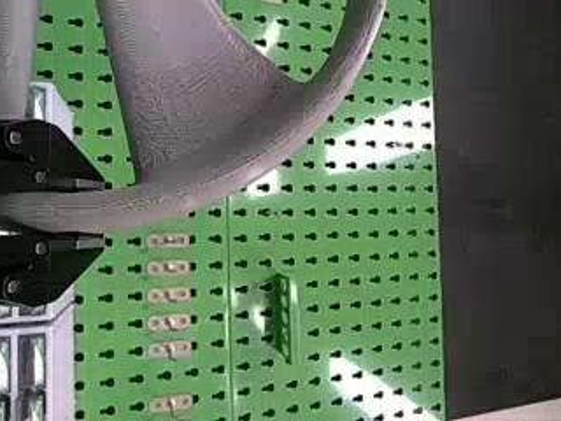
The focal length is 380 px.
**Question:** Who is nearer to the camera, the spot at (509, 179) or the spot at (165, 225)?
**Answer:** the spot at (165, 225)

**Question:** How far away does the spot at (169, 281) sit from the point where this was shot?
**Answer:** 67.6 cm

**Question:** Need depth of the spot at (184, 372) from the camera.
**Answer:** 67.7 cm

**Question:** Is it more than 28 cm from the camera to the spot at (121, 278)?
**Answer:** yes

**Question:** Depth to the spot at (411, 192), please.
**Answer:** 85.8 cm

**Question:** camera to the spot at (323, 388) distance pls
**Answer:** 76.3 cm

